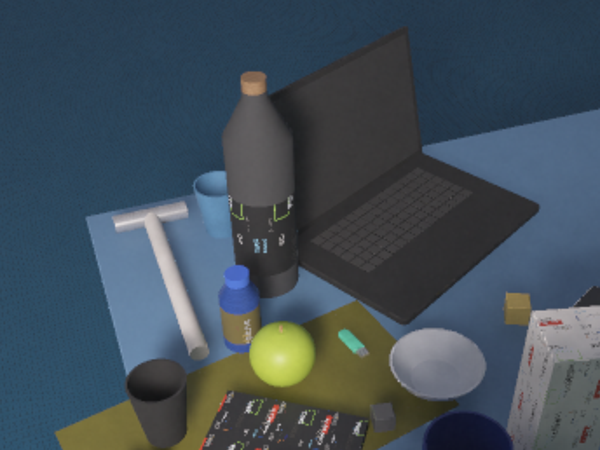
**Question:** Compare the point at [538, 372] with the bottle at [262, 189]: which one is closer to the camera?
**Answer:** point at [538, 372]

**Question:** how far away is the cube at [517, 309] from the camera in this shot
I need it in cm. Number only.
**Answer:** 104.6

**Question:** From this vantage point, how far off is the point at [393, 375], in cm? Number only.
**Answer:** 99.7

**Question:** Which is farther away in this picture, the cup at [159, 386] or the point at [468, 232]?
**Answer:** point at [468, 232]

